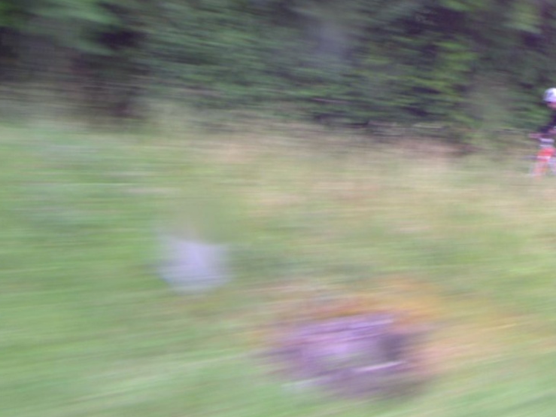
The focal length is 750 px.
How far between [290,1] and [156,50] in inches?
77.0

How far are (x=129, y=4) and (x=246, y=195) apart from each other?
16.6 ft

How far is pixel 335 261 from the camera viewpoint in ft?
18.9

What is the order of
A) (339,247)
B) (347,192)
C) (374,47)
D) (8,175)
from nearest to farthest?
(8,175)
(339,247)
(347,192)
(374,47)

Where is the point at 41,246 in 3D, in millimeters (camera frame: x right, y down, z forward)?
(-1441, 220, 5032)

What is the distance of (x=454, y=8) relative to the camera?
11195mm

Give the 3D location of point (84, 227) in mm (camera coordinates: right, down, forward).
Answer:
(-1241, 112, 5254)

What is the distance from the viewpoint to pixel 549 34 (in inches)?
523

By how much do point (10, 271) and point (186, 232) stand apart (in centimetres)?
124

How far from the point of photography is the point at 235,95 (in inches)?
390

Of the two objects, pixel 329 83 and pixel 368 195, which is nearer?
pixel 368 195

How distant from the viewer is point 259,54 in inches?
402

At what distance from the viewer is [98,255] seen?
16.6 ft

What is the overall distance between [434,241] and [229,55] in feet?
16.1

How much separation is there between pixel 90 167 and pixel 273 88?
15.9ft

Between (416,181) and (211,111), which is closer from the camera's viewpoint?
(416,181)

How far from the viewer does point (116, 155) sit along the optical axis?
592 cm

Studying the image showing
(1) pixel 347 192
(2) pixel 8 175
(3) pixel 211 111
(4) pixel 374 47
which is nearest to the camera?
(2) pixel 8 175

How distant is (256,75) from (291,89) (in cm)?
51

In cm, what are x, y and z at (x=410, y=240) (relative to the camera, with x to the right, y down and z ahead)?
(113, 27, 631)

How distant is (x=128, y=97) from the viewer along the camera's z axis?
35.6 ft

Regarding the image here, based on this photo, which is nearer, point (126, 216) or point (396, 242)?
point (126, 216)

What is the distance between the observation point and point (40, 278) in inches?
185
